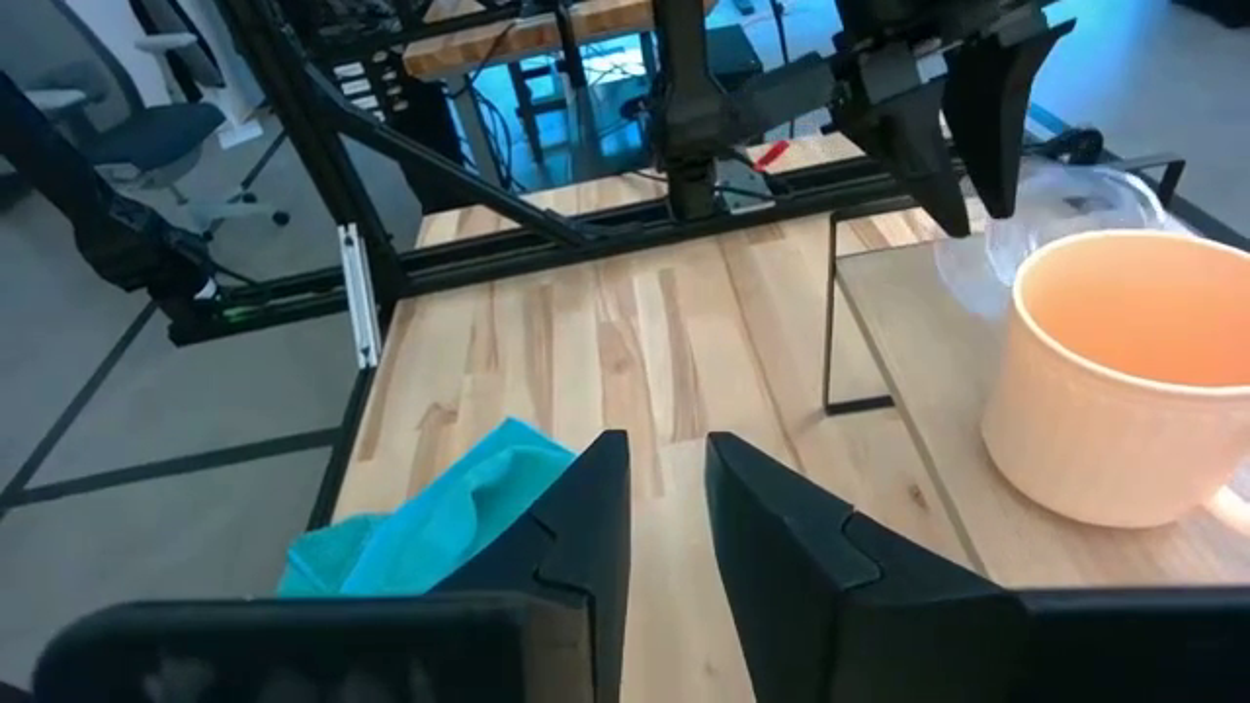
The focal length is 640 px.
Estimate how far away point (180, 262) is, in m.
0.695
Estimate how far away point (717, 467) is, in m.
0.101
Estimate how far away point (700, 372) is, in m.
0.567
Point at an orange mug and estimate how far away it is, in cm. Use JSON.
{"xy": [1118, 411], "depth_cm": 20.7}
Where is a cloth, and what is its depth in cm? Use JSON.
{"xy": [379, 555], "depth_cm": 44.3}
